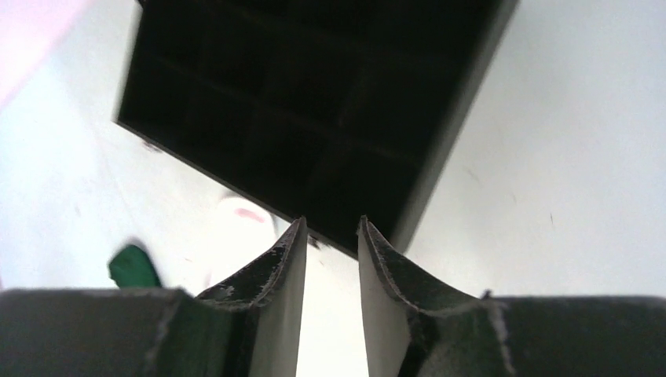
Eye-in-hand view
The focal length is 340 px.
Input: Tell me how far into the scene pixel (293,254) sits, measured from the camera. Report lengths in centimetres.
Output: About 10.2 cm.
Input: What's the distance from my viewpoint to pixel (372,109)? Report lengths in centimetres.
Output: About 27.8 cm.
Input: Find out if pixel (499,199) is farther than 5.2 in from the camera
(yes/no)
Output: Yes.
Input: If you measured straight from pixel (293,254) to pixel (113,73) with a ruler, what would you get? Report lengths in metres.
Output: About 0.540 m.
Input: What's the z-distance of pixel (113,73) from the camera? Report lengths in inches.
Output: About 19.5 in.
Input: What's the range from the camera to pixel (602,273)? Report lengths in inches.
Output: About 10.4 in.
